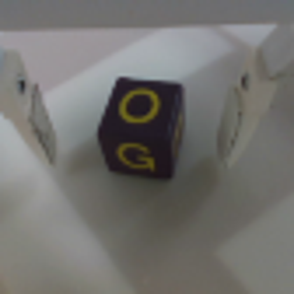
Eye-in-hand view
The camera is 16.4 centimeters above the table.
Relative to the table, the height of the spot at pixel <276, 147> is 0.0 centimeters.
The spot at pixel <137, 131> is 3.3 centimeters above the table.
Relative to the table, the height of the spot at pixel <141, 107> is 3.5 centimeters.
